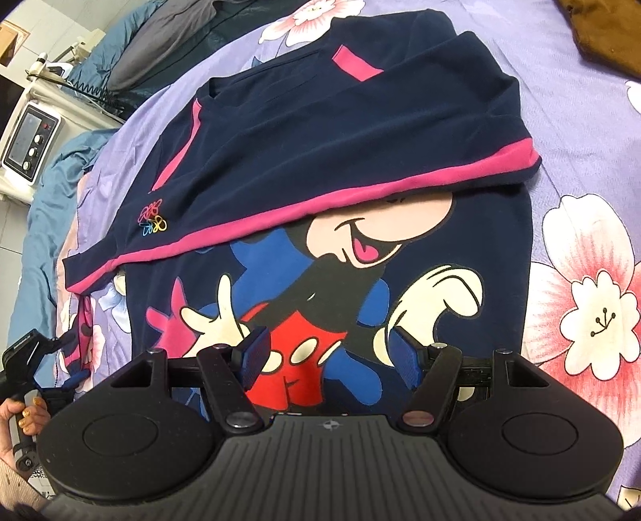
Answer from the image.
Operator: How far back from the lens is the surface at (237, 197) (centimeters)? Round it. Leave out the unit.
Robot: 24
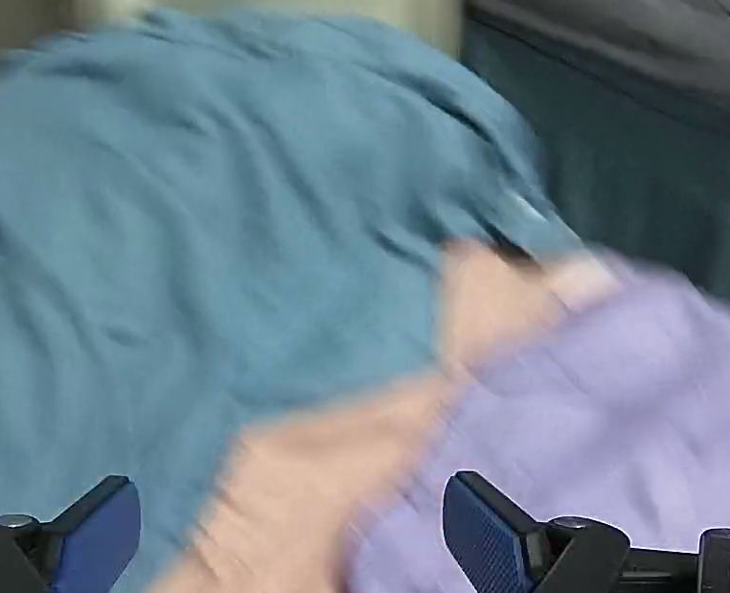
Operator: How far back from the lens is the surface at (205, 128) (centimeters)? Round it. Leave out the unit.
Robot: 41
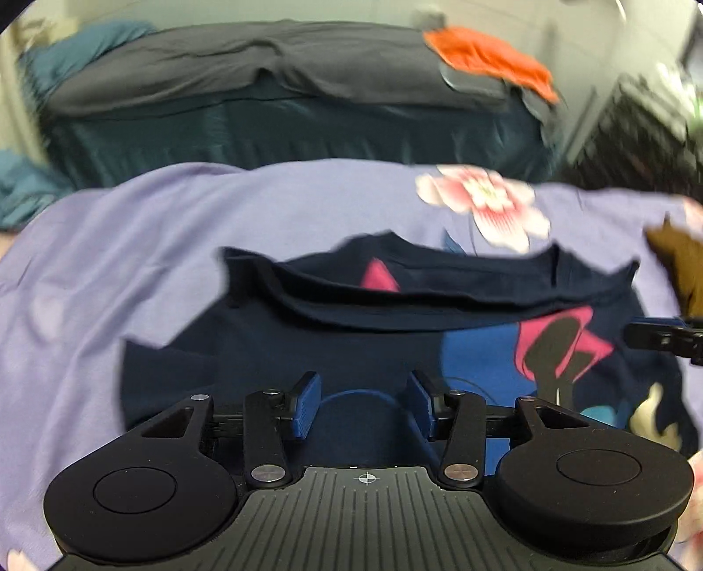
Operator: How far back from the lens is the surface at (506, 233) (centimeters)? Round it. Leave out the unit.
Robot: 30
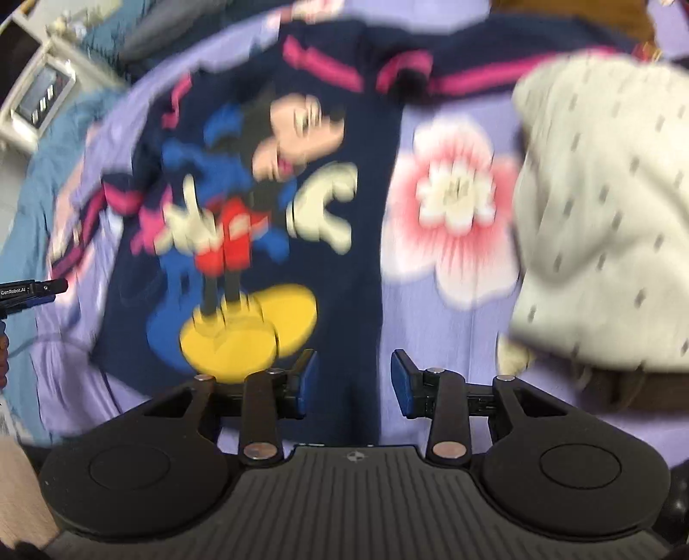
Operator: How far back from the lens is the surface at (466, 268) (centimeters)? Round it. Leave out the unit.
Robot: 22
